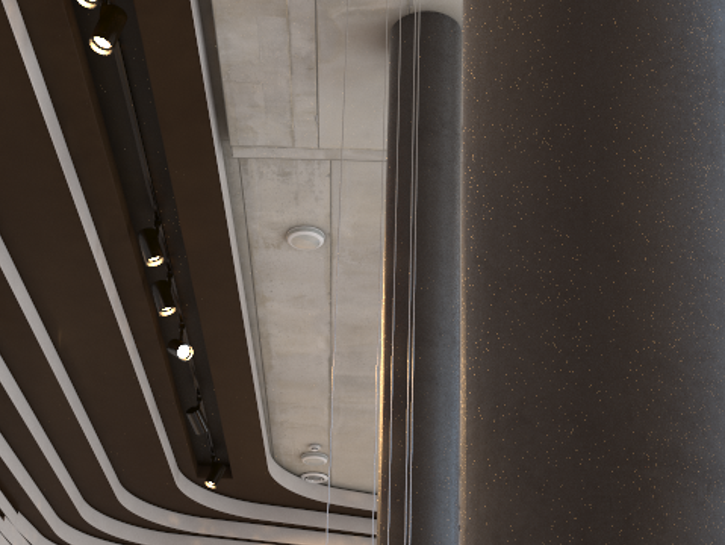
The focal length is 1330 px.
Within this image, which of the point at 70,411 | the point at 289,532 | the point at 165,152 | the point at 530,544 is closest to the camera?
the point at 530,544

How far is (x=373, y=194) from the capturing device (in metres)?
8.95

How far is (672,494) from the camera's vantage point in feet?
4.20

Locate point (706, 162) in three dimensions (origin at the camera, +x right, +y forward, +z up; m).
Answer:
(0.36, 1.47, 0.11)

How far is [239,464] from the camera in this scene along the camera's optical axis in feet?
42.0

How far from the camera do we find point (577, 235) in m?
1.44

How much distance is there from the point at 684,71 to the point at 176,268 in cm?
839

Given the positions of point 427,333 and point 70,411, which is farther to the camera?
point 70,411

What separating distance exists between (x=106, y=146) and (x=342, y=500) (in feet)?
21.3

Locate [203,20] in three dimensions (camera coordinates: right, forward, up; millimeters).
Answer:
(-862, 7481, 1337)

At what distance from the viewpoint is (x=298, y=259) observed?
971cm

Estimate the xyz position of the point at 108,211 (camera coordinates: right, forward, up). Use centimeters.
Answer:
(-166, 881, 39)

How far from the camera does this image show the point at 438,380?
6189 millimetres

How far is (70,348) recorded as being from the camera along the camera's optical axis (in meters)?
10.2

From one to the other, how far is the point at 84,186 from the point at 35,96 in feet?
3.90

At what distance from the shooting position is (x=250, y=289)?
10120mm

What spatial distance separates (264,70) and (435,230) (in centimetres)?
165

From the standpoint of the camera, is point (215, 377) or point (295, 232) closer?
point (295, 232)

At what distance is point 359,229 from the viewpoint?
932 centimetres

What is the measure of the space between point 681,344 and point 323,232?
8.05 m

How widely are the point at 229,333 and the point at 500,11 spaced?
28.9 feet

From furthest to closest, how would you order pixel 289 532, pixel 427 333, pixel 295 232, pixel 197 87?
pixel 289 532, pixel 295 232, pixel 197 87, pixel 427 333
